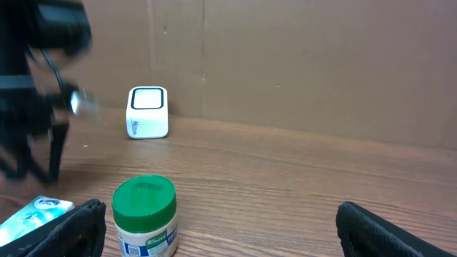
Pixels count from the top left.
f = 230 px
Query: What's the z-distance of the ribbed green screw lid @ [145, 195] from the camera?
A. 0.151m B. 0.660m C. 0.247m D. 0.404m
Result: C. 0.247m
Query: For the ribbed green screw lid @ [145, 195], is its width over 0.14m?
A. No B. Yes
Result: A. No
